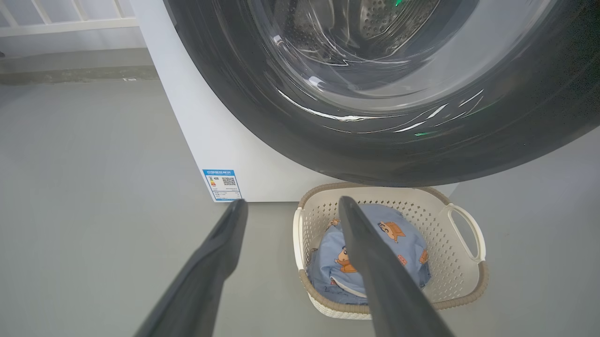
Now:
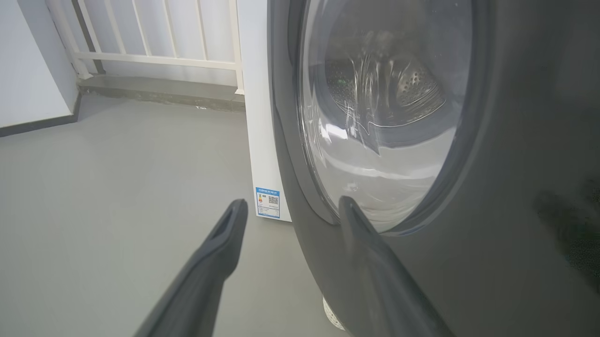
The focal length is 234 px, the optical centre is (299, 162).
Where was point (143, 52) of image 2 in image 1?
[40, 20]
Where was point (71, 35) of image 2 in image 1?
out of view
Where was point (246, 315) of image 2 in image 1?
[218, 322]
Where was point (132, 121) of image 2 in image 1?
[48, 110]
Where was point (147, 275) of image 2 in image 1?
[90, 299]
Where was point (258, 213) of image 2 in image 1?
[215, 199]
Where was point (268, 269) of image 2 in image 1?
[237, 262]
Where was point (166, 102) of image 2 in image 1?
[87, 80]
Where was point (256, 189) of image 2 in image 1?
[203, 172]
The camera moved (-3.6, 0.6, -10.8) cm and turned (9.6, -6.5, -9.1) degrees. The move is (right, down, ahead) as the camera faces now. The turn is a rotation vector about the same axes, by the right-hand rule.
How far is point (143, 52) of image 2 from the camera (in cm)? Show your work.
Same point in image 1: (40, 20)
Lens distortion: too large to triangulate
Depth ≈ 115.0 cm
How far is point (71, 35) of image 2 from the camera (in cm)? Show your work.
Same point in image 1: out of view, so can't triangulate
Depth ≈ 109.6 cm
